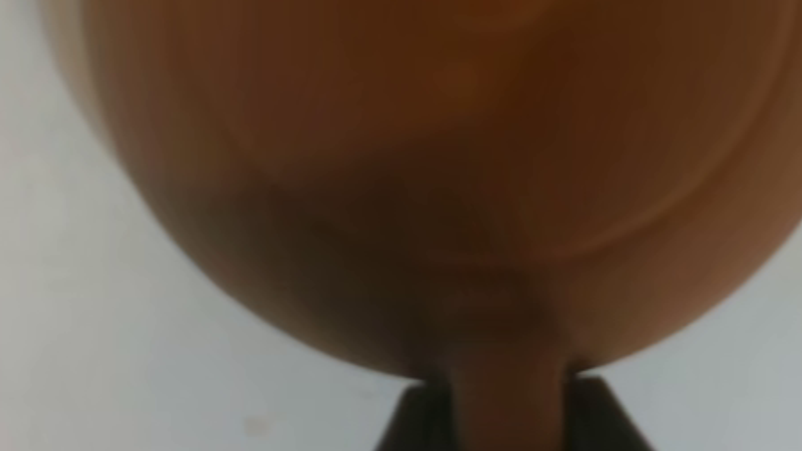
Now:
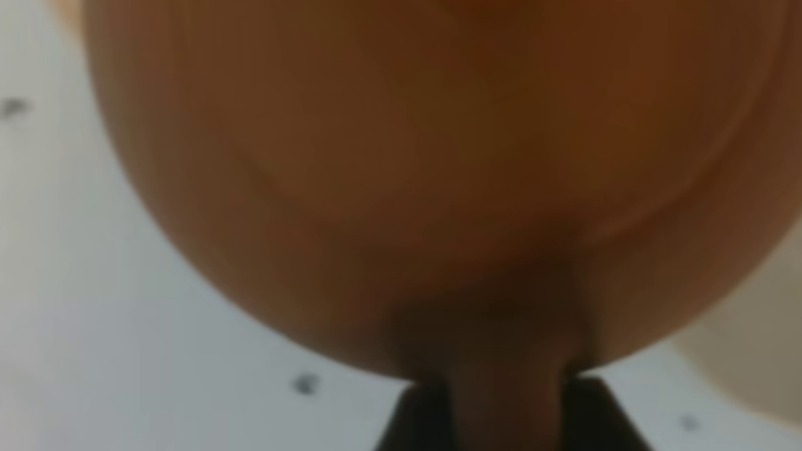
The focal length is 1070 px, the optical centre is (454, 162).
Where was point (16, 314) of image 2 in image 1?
out of view
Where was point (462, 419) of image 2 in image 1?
on the gripper
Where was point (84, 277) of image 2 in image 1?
out of view
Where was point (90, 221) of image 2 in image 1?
out of view
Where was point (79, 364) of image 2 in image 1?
out of view
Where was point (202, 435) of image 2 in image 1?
out of view
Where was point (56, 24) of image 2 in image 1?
out of view
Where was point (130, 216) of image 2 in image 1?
out of view
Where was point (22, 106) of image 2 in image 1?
out of view
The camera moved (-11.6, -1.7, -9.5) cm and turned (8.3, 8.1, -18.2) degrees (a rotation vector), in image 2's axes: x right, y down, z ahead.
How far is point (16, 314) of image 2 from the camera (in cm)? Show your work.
Same point in image 1: out of view, so can't triangulate
Depth by eye ≈ 25.5 cm
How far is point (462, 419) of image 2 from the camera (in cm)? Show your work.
Same point in image 1: it moves with the camera, so can't triangulate
Depth by eye ≈ 10.3 cm
